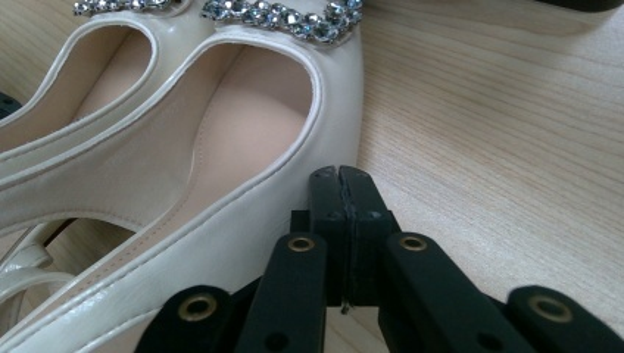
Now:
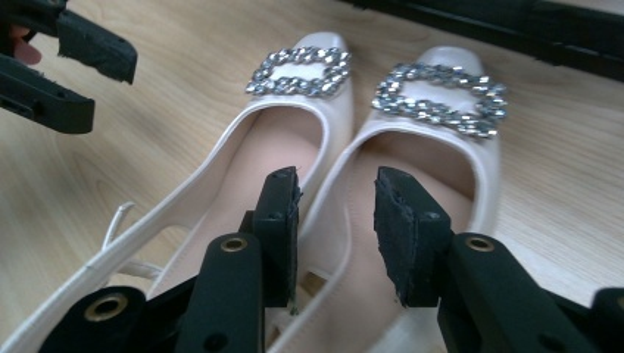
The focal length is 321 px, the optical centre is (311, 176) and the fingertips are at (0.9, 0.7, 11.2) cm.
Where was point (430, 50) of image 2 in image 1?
out of view
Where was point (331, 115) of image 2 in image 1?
[165, 32]
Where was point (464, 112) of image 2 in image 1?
[305, 13]
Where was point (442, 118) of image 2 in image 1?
[273, 19]
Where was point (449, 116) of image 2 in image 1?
[283, 17]
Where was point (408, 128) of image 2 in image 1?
[238, 37]
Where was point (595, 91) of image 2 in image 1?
[487, 8]
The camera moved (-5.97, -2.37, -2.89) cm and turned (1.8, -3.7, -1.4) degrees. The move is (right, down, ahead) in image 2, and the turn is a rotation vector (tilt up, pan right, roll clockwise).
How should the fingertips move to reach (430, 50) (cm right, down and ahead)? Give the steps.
Match in image 1: out of view, so can't triangulate
Depth ≈ 20.2 cm
Right of the camera = (x - centre x) * depth / focal length = (430 - 311) * 20.2 / 321 = 7.5 cm
Down from the camera = (y - centre y) * depth / focal length = (50 - 176) * 20.2 / 321 = -7.9 cm
Offset = (right, down, depth) - fingertips = (7.5, -7.9, 20.2) - (0.9, 0.7, 11.2) = (6.6, -8.6, 9.0) cm
Would the fingertips close on that exact spot? no
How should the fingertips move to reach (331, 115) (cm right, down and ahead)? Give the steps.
Match in image 1: (165, 32)
Lens distortion: small
Corrected for the turn = (165, 32) rotated by (-1.8, 3.7, 1.4) degrees = (194, 44)
Disparity in x = 194 - 331 = -137 px
Pixels from centre = 194 - 311 = -117 px
Depth = (focal length * move right - pixels from centre * move ahead) / disparity = (321 * (-5.97) - (-117) * (-2.89)) / (-137) = (-1916.37 - 338.13) / (-137) = -2254.5 / (-137) = 16.5 cm
Right of the camera = (x - centre x) * depth / focal length = (331 - 311) * 16.5 / 321 = 1.0 cm
Down from the camera = (y - centre y) * depth / focal length = (115 - 176) * 16.5 / 321 = -3.1 cm
Offset = (right, down, depth) - fingertips = (1.0, -3.1, 16.5) - (0.9, 0.7, 11.2) = (0.1, -3.8, 5.3) cm
Would the fingertips close on that exact spot? no
